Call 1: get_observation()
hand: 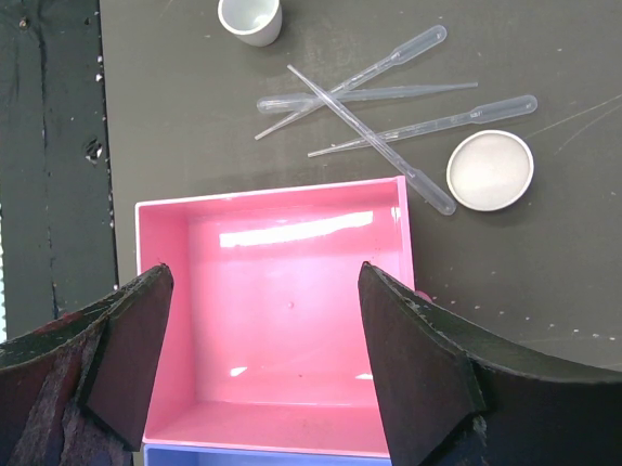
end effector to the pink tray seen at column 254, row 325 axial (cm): 6.3
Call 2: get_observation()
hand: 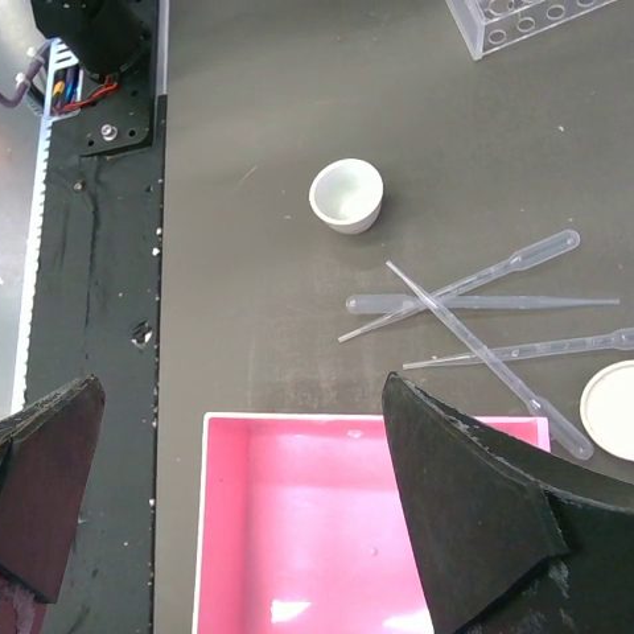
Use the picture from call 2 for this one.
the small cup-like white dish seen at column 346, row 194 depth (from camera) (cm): 34.8
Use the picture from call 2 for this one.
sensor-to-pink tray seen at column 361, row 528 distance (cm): 30.7
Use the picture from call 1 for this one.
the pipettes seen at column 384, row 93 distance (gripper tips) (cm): 21.1
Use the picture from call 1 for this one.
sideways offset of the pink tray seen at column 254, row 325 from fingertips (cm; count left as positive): 1.2
